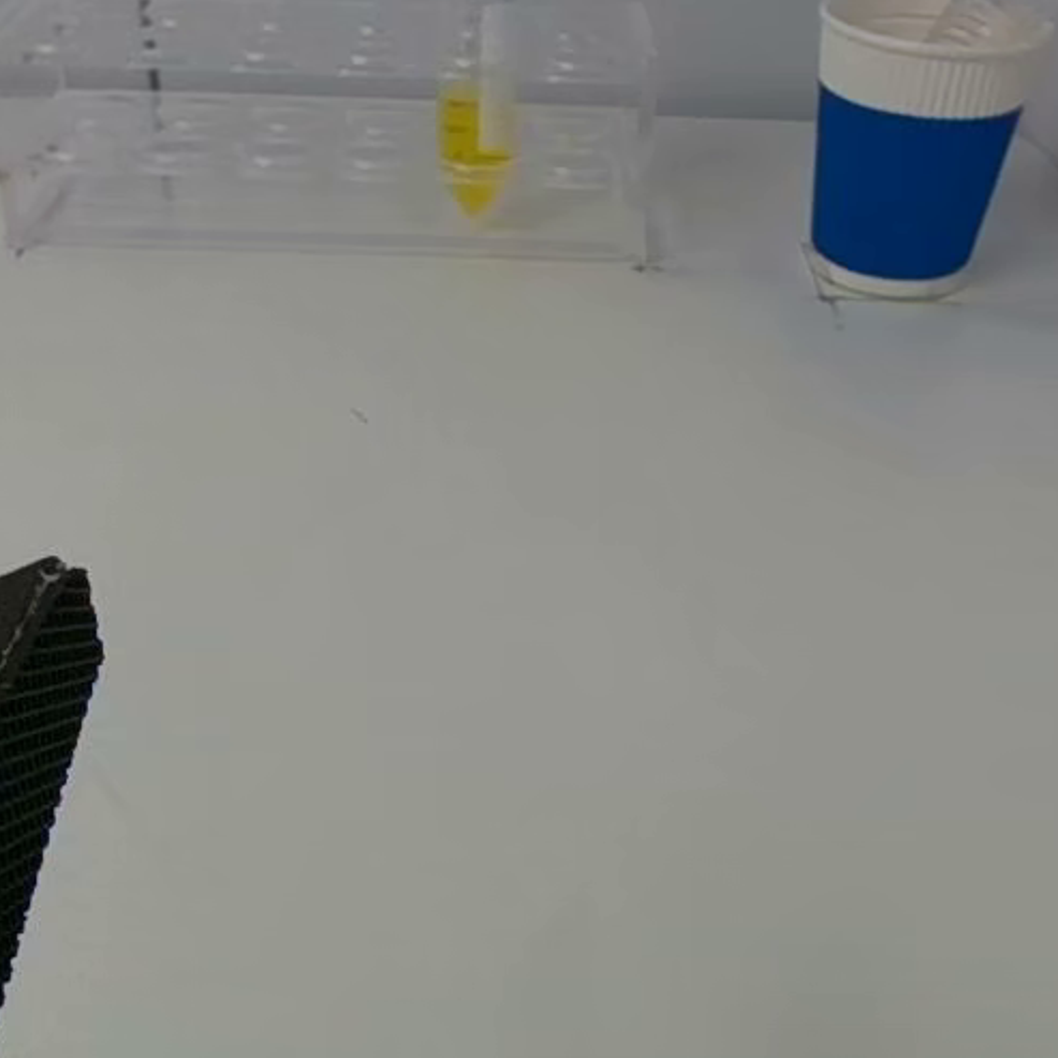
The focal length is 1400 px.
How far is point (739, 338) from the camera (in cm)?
47.8
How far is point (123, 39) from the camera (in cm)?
65.2
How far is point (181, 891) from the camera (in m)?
0.278
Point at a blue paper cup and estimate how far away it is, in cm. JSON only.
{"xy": [919, 97], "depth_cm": 45.3}
